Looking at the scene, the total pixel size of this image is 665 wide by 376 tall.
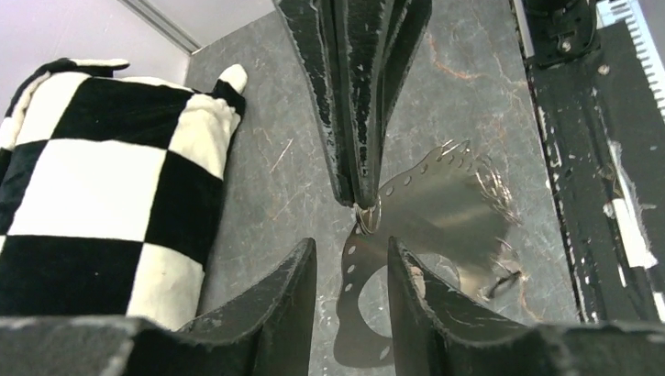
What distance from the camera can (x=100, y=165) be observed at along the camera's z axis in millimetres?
572

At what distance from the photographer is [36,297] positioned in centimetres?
48.1

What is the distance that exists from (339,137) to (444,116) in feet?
1.492

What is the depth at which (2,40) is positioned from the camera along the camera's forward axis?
680 mm

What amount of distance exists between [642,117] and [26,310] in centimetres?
71.9

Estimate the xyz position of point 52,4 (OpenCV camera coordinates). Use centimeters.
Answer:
(-51.2, -33.7, 76.0)

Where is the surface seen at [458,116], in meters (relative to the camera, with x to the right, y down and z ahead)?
(0.168, -0.095, 0.520)

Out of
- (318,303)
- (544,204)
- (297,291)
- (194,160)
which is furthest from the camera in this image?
(194,160)

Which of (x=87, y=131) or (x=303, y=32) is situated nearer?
(x=303, y=32)

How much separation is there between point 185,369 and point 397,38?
0.122m

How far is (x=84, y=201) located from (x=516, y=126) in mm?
566

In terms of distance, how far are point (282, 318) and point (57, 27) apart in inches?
35.36

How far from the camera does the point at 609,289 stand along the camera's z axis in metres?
0.359

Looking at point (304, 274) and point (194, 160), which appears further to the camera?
point (194, 160)

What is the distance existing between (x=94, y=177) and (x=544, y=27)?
0.629 meters

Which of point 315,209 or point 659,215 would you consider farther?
point 315,209

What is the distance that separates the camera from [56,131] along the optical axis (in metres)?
0.590

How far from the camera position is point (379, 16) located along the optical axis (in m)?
0.094

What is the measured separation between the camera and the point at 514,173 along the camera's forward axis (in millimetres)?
452

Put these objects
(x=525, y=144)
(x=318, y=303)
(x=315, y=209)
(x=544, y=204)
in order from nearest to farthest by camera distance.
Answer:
1. (x=544, y=204)
2. (x=525, y=144)
3. (x=318, y=303)
4. (x=315, y=209)

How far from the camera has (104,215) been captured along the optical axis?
54.2 cm

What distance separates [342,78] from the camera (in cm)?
10.3

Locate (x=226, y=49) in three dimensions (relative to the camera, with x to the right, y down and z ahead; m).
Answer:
(-0.236, -0.310, 0.905)
